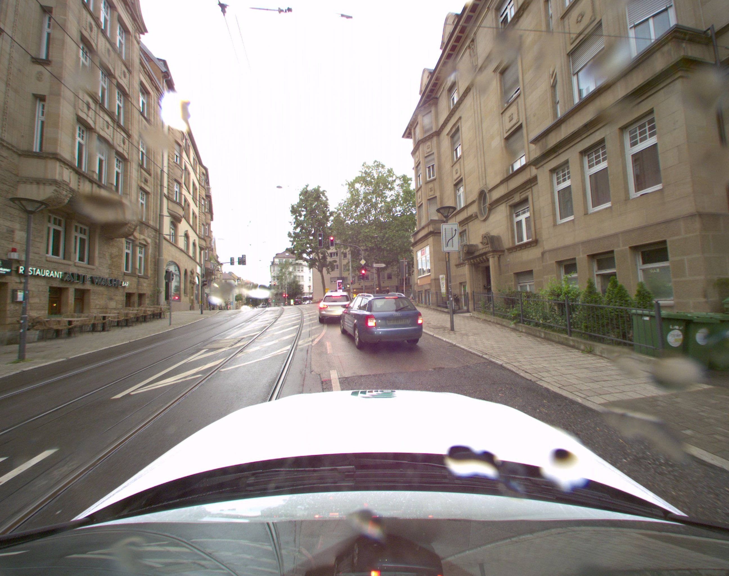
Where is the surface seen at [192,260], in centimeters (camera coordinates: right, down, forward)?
(-1936, -279, 2987)

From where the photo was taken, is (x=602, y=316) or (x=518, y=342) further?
(x=518, y=342)

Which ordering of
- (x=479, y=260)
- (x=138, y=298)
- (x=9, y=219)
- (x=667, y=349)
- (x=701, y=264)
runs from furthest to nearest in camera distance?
(x=138, y=298), (x=479, y=260), (x=9, y=219), (x=701, y=264), (x=667, y=349)

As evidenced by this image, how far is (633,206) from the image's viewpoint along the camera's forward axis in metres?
6.97

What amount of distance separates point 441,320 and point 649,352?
7.18m

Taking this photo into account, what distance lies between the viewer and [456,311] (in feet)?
50.7

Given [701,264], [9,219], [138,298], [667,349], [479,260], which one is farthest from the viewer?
[138,298]

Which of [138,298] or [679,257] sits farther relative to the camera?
[138,298]

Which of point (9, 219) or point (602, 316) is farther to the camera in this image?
point (9, 219)

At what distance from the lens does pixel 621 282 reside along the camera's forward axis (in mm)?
7234

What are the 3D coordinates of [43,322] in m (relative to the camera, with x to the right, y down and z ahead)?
(-11.75, 1.28, 9.83)

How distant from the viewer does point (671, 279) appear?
6223mm

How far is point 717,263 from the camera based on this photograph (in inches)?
229

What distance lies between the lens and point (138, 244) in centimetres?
1743

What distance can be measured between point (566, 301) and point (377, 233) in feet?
130

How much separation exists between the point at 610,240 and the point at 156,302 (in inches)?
960

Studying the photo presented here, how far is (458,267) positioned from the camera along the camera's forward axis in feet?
58.5

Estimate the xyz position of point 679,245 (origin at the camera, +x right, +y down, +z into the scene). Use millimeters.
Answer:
(6890, -892, 6066)

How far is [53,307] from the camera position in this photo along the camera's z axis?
11.3 metres

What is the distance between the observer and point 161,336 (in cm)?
1106

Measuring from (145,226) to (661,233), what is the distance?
24644mm

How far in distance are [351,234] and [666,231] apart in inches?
1916

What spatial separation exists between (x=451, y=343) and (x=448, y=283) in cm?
1218
